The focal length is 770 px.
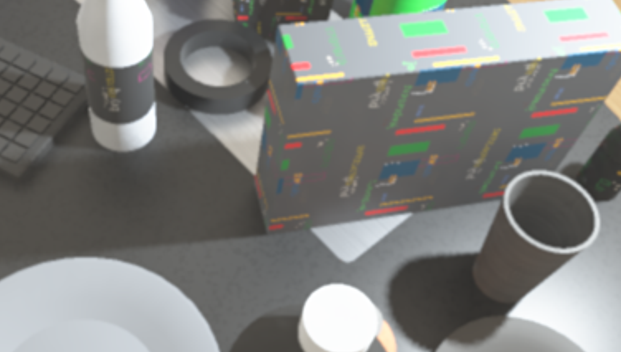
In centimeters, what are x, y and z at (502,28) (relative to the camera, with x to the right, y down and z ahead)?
(14.4, -11.0, 58.7)

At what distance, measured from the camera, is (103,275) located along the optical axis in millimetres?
624

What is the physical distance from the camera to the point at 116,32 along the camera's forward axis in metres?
0.601

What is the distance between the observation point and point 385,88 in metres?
0.556

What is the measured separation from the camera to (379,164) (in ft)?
2.095

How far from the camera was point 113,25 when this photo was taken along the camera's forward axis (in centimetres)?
59.7

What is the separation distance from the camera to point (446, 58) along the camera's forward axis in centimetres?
56.1

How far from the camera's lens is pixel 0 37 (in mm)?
778

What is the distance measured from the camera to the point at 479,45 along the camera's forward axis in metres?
0.573

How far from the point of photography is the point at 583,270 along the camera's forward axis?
0.718 metres
